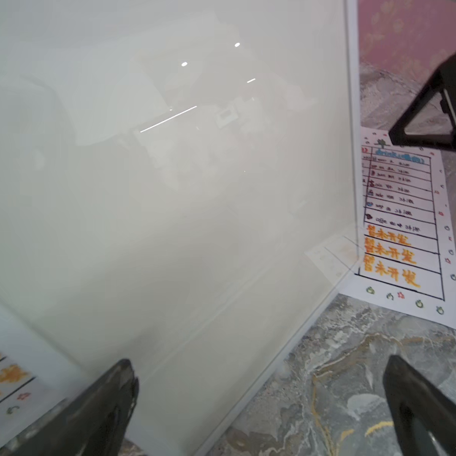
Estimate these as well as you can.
Input: Measure the sideways offset of the sheet at [406, 277] from the jaws.
A. right by 15.1 cm B. left by 15.1 cm
Output: A. right by 15.1 cm
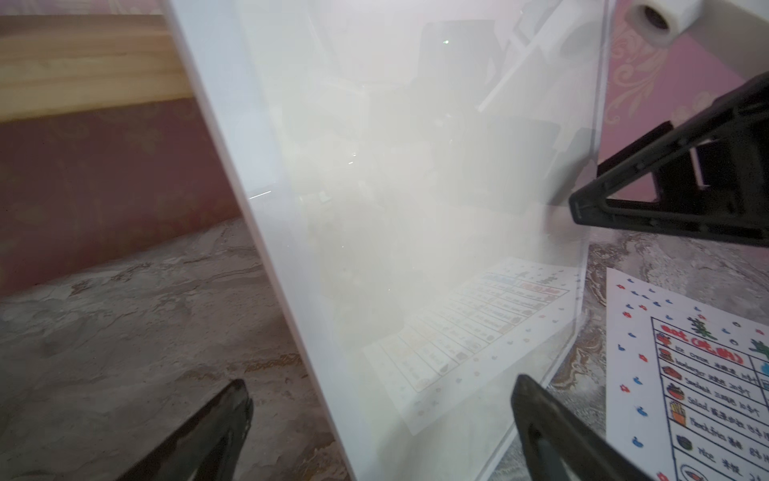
Input: Measure the sideways offset of the sheet at [687, 354] from the jaws.
A. left by 28.4 cm B. right by 28.4 cm
Output: B. right by 28.4 cm
